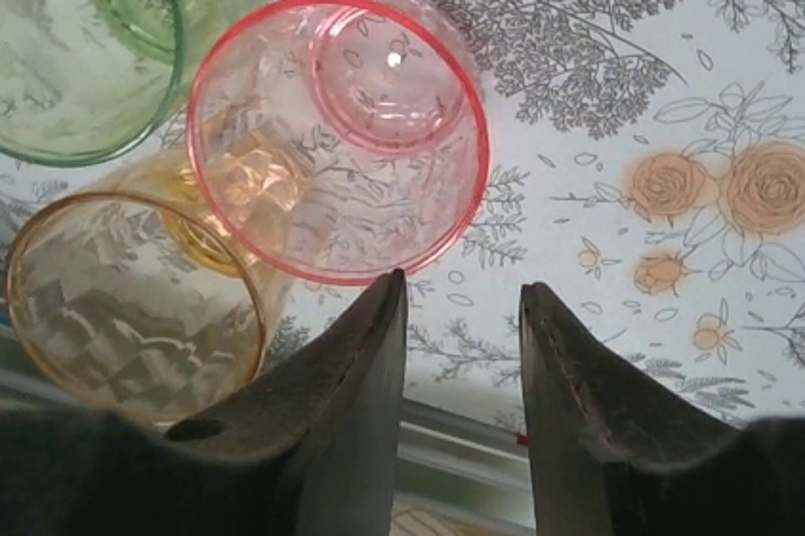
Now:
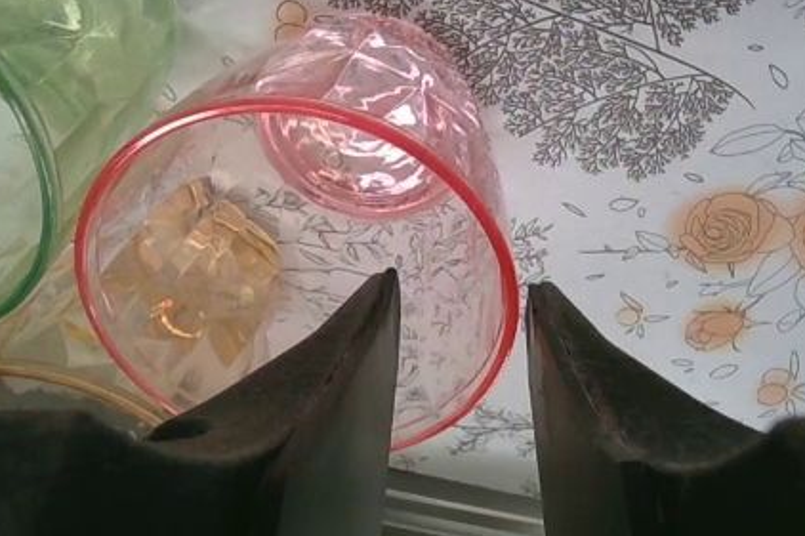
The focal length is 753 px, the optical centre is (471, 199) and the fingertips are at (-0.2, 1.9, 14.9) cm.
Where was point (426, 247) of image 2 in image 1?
[428, 183]
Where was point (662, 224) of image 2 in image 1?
[616, 177]
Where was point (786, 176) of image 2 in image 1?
[713, 142]
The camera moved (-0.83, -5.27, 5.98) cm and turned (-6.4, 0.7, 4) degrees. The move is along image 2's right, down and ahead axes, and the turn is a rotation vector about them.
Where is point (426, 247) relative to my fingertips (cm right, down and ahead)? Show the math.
Same point in image 1: (428, 183)
Lens distortion: small
Corrected for the turn = (428, 183) rotated by (6.4, -0.7, -4) degrees = (414, 102)
Parallax in y = 102 - 247 = -145 px
Pixels from centre = 102 - 199 = -97 px
Depth = (focal length · move down - pixels from centre · move ahead) / parallax = (753 · (-5.27) - (-97) · 5.98) / (-145) = (-3968.31 - (-580.06)) / (-145) = -3388.25 / (-145) = 23.4 cm
Right of the camera = (x - centre x) · depth / focal length = (426 - 471) · 23.4 / 753 = -1.4 cm
Down from the camera = (y - centre y) · depth / focal length = (247 - 199) · 23.4 / 753 = 1.5 cm
Offset = (right, down, depth) - fingertips = (-1.4, 1.5, 23.4) - (-0.2, 1.9, 14.9) = (-1.2, -0.4, 8.5) cm
Is that point where the fingertips would close? no
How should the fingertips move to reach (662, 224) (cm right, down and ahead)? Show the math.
Same point in image 1: (616, 177)
Lens distortion: small
Corrected for the turn = (616, 177) rotated by (6.4, -0.7, -4) degrees = (603, 83)
Parallax in y = 83 - 224 = -141 px
Pixels from centre = 83 - 199 = -116 px
Depth = (focal length · move down - pixels from centre · move ahead) / parallax = (753 · (-5.27) - (-116) · 5.98) / (-141) = (-3968.31 - (-693.68)) / (-141) = -3274.63 / (-141) = 23.2 cm
Right of the camera = (x - centre x) · depth / focal length = (662 - 471) · 23.2 / 753 = 5.9 cm
Down from the camera = (y - centre y) · depth / focal length = (224 - 199) · 23.2 / 753 = 0.8 cm
Offset = (right, down, depth) - fingertips = (5.9, 0.8, 23.2) - (-0.2, 1.9, 14.9) = (6.1, -1.1, 8.3) cm
Is that point where the fingertips would close? no
